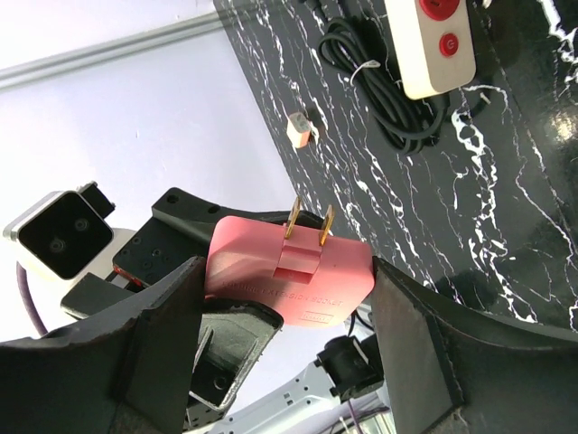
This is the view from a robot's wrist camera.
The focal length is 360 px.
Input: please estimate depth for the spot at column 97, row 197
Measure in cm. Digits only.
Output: 22.7
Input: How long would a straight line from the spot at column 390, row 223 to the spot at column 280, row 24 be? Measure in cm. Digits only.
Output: 34.6
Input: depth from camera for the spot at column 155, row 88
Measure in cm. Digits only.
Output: 81.9
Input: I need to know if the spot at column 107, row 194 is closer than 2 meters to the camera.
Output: yep
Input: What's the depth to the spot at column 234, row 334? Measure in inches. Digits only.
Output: 5.6
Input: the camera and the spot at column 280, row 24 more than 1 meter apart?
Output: nope
